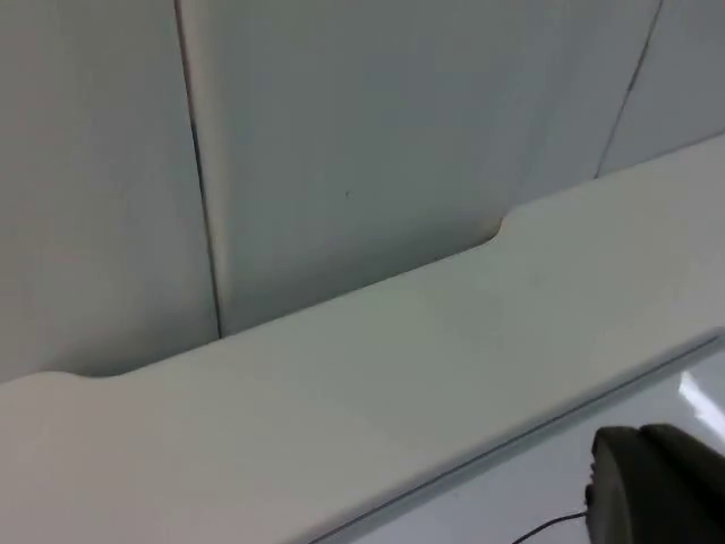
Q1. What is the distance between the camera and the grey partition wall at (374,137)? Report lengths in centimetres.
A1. 51.3 centimetres

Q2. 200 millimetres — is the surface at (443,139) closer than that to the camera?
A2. no

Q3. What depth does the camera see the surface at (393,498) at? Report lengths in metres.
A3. 0.437 metres

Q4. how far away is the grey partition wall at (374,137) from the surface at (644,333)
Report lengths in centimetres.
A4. 26.2 centimetres

